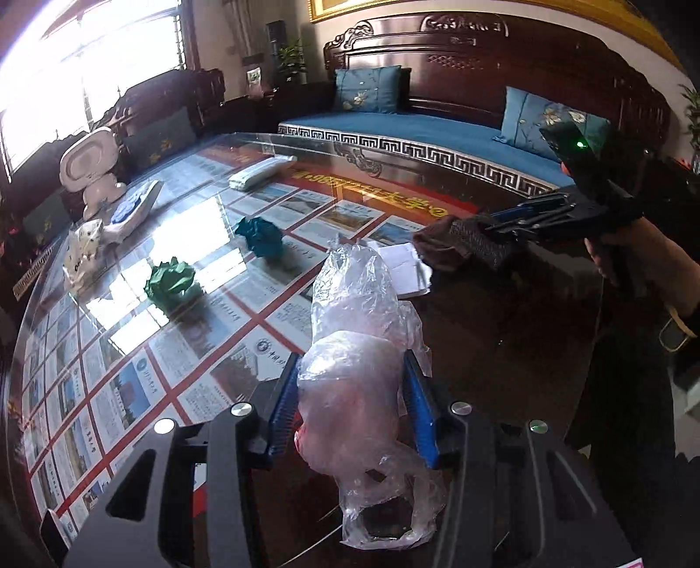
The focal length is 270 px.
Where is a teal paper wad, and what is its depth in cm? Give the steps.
Location: (260, 236)
Opposite edges: (252, 251), (275, 224)
Size in pixels = √((275 − 252)² + (251 − 224)²) = 35 px
Actual size ≈ 3.7 cm
Distance from the camera = focal length × actual size / size in pixels = 270 × 3.7 / 35 = 28.5 cm
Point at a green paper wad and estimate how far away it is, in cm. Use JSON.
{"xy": [173, 280], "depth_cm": 23.7}
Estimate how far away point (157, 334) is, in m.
0.222
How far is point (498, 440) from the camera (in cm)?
6.3
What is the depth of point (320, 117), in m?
1.329
